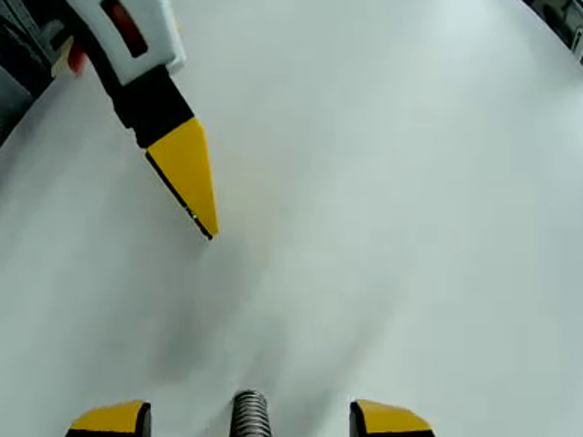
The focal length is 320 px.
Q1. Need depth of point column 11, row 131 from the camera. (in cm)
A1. 15

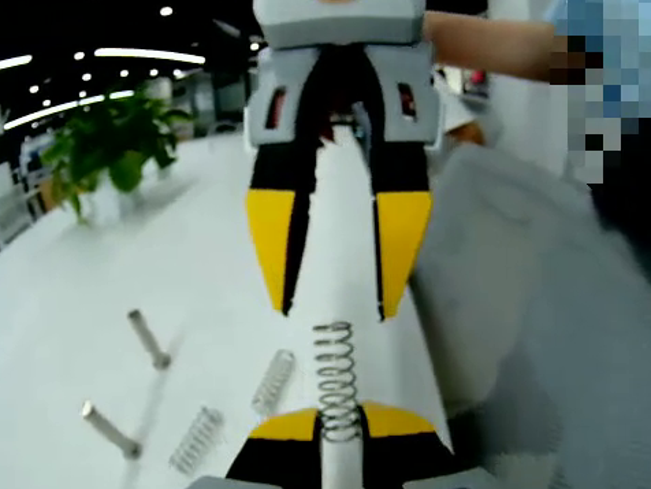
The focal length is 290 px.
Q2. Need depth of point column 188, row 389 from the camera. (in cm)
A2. 18

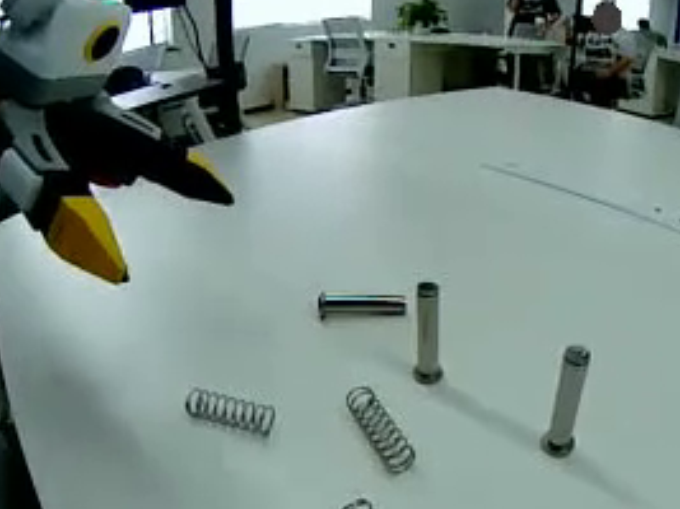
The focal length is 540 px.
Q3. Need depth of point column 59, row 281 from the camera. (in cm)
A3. 47

